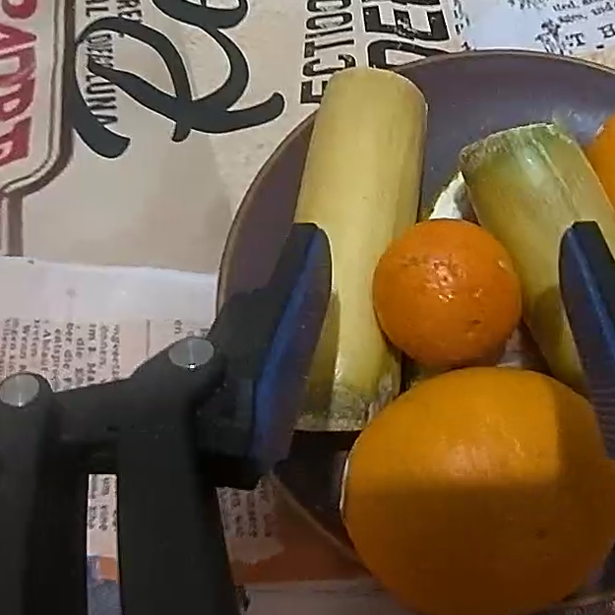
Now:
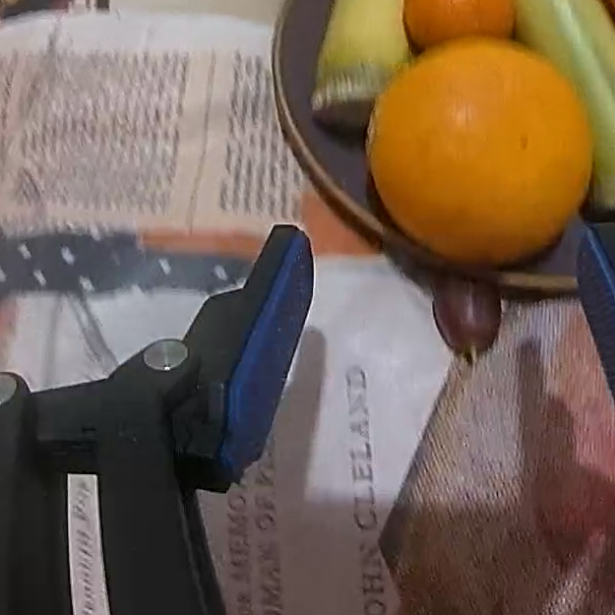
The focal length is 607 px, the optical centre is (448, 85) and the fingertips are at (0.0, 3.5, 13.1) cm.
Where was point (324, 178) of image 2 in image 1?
[291, 501]
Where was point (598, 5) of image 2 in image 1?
out of view
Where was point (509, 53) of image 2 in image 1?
[516, 392]
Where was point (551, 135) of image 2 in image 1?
[573, 514]
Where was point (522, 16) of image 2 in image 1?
[531, 298]
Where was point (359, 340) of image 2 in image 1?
out of view
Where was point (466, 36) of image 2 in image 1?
[461, 367]
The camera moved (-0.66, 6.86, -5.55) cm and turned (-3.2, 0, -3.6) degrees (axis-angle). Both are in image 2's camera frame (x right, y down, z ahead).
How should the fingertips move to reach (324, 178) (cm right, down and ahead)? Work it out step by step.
Match in image 1: (291, 501)
Lens distortion: too large to triangulate
Depth by eye ≈ 18.5 cm
Right of the camera = (x − centre x) × depth ÷ focal length = (324 − 448) × 18.5 ÷ 607 = -3.8 cm
Down from the camera = (y − centre y) × depth ÷ focal length = (178 − 85) × 18.5 ÷ 607 = 2.8 cm
Offset = (right, down, depth) − fingertips = (-3.8, 2.8, 18.5) − (0.0, 3.5, 13.1) = (-3.8, -0.7, 5.4) cm
Would closing now pinch that exact spot? no
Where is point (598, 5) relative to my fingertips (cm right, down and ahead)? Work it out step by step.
Match in image 1: out of view, so can't triangulate
Depth by eye ≈ 20.5 cm
Right of the camera ≈ 5.2 cm
Down from the camera ≈ -2.8 cm
Offset = (right, down, depth) − fingertips = (5.2, -2.8, 20.5) − (0.0, 3.5, 13.1) = (5.2, -6.3, 7.4) cm
Would closing now pinch that exact spot? no
